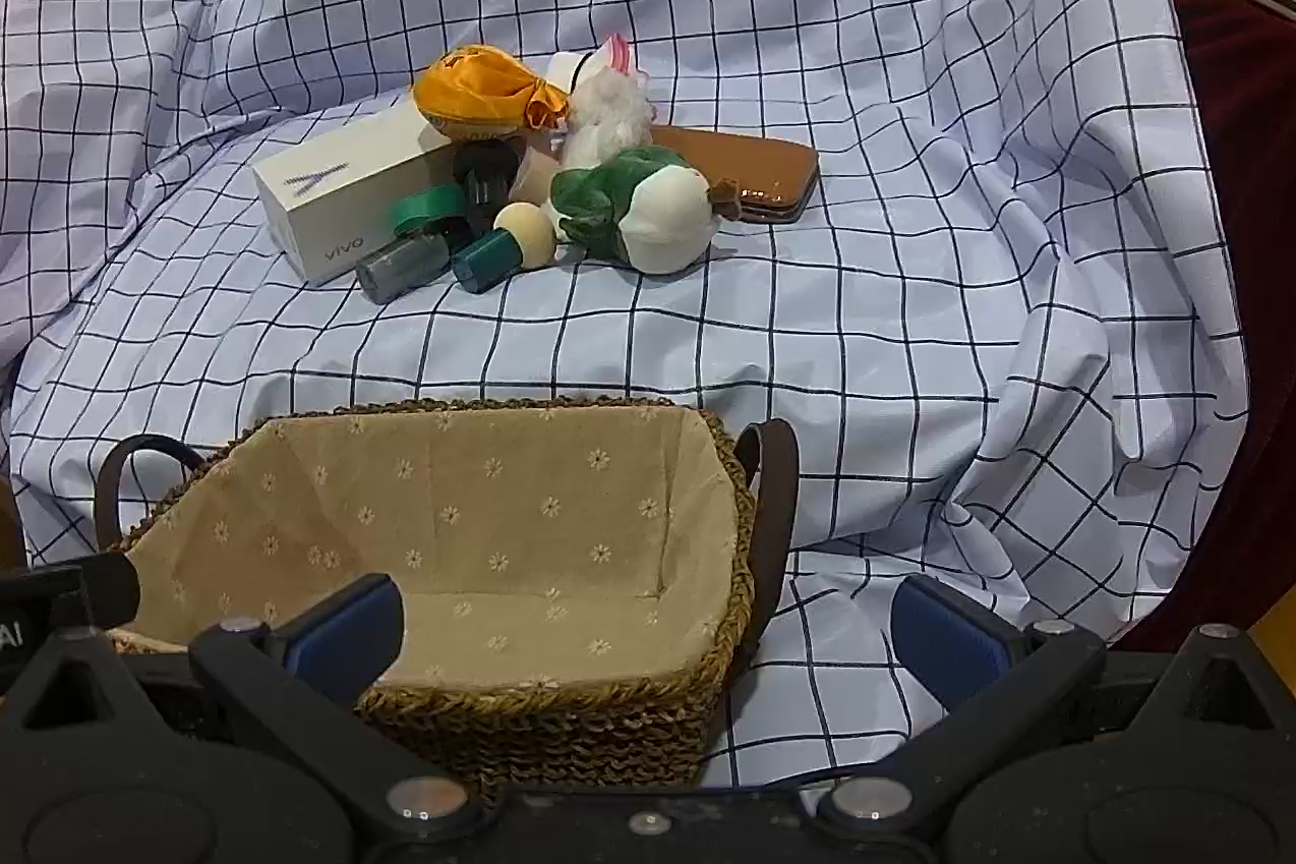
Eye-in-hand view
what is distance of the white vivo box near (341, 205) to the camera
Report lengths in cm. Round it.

40 cm

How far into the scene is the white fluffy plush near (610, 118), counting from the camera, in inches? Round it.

17 in

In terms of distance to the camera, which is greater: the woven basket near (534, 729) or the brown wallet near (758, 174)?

the brown wallet

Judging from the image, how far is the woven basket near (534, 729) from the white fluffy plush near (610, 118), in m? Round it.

0.34 m

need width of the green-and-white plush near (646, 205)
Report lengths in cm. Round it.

8 cm

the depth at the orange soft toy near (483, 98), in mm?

394 mm

